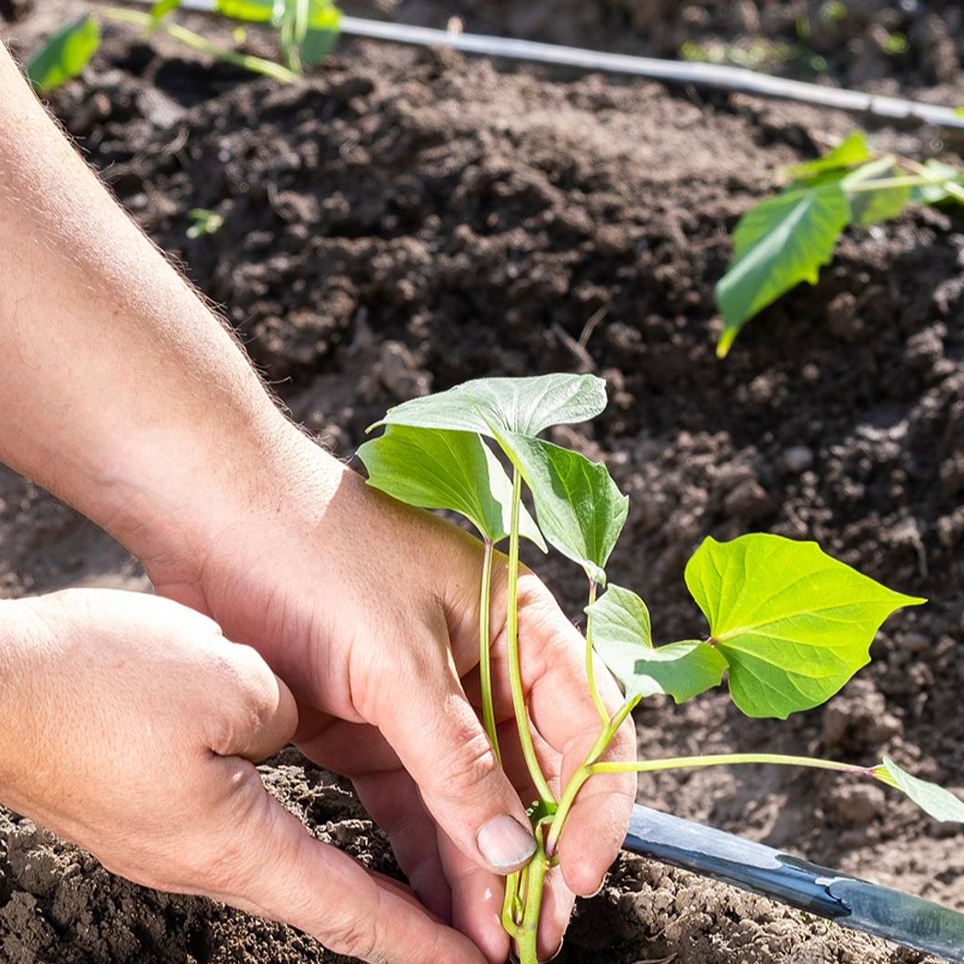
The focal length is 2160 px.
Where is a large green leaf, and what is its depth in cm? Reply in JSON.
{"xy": [505, 405], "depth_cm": 61.3}
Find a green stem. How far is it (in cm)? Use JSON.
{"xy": [512, 650], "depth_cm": 61.0}
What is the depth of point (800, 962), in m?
0.631
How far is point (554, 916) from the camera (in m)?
0.634
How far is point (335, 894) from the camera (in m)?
0.606
